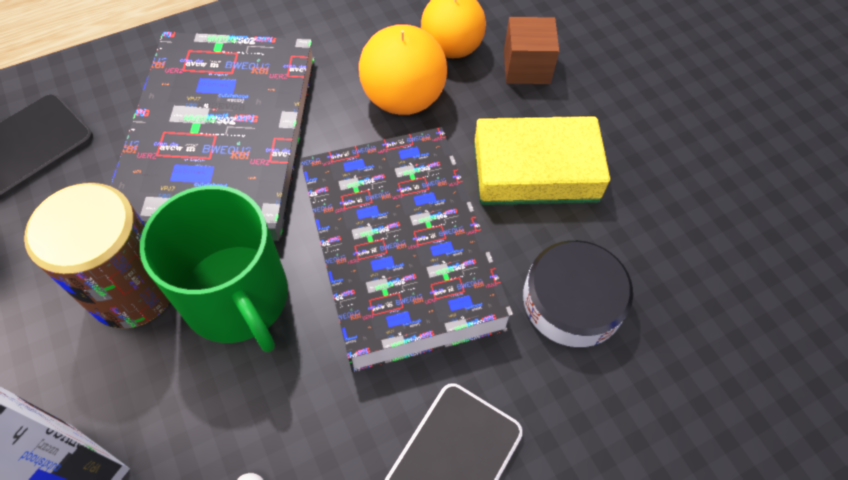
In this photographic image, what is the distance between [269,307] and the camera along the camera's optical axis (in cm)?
52.9

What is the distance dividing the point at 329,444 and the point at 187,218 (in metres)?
0.21

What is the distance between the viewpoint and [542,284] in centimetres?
53.4

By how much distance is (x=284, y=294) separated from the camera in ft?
1.81

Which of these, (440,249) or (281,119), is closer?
(440,249)

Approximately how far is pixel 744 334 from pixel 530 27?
0.35 m

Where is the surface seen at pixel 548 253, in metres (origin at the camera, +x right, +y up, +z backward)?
(0.103, -0.011, -0.548)

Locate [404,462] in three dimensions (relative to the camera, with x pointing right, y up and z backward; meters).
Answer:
(-0.014, -0.164, -0.491)

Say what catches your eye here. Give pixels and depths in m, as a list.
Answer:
- block (530,50): 0.644 m
- sponge (540,161): 0.591 m

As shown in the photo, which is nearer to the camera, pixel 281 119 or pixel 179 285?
pixel 179 285

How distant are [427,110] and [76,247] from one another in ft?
1.13

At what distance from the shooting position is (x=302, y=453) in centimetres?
50.1

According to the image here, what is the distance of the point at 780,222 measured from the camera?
0.61 metres

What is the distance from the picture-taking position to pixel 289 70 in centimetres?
65.3

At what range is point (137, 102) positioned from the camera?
66.3cm

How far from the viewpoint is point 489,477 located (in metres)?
0.49

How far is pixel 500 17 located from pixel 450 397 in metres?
0.43

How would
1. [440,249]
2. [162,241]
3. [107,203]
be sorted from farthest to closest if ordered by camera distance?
[440,249]
[162,241]
[107,203]
